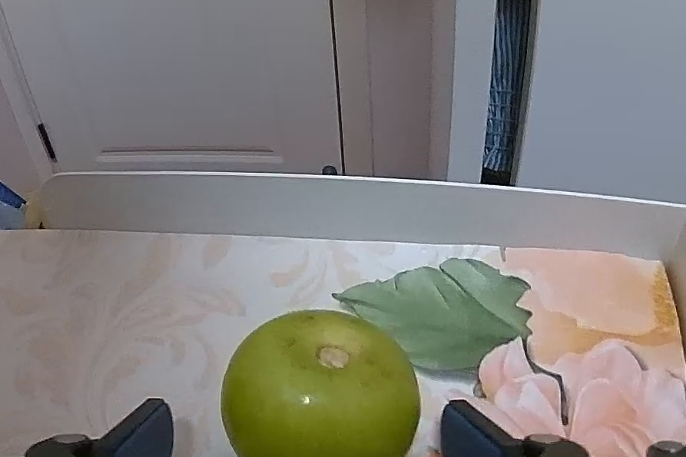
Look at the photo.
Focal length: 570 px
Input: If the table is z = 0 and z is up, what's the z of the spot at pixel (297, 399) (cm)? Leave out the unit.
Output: 4.4
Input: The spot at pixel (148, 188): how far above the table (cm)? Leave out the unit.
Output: 2.6
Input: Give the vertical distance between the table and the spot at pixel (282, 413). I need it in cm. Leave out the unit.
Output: 4.1
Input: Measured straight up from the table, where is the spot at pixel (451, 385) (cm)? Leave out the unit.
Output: 0.0
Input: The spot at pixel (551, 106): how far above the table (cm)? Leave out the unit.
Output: 2.6
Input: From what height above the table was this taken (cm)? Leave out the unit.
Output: 16.6
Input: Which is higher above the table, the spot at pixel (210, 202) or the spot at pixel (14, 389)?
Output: spot at pixel (210, 202)
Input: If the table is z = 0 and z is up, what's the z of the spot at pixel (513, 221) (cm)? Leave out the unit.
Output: 2.0
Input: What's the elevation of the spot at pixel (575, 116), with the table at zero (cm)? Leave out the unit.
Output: 2.2
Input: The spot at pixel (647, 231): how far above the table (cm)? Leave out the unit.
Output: 2.2
